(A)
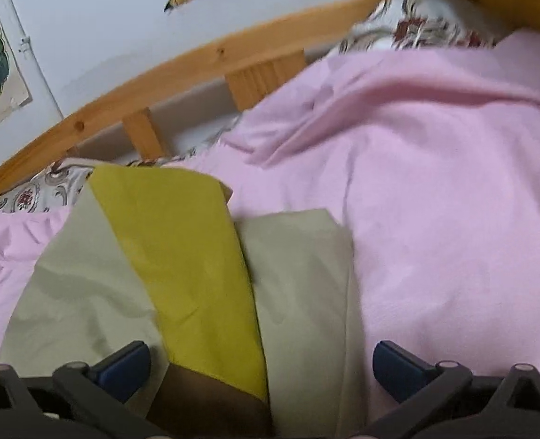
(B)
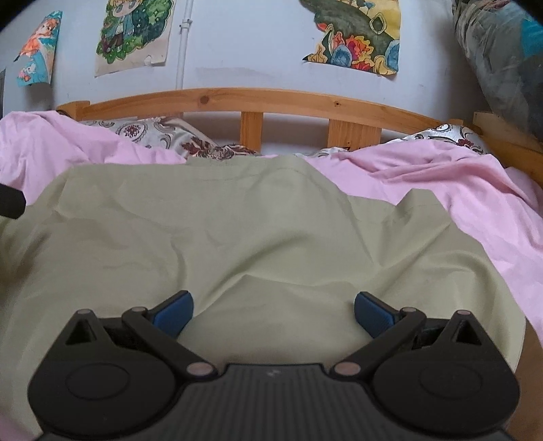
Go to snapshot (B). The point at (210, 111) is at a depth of 19.0 in.
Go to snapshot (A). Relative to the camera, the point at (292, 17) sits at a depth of 16.6 in.
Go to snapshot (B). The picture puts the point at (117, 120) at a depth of 16.4 in.
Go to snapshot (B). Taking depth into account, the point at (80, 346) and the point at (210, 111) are 21.1 in apart.
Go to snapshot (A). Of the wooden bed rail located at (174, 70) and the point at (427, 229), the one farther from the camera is the wooden bed rail located at (174, 70).
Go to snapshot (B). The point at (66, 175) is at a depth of 7.9 in.
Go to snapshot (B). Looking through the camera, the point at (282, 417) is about 1.6 in away.
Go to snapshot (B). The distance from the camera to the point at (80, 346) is 2.0 in.
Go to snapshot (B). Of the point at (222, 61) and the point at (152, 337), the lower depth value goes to the point at (152, 337).
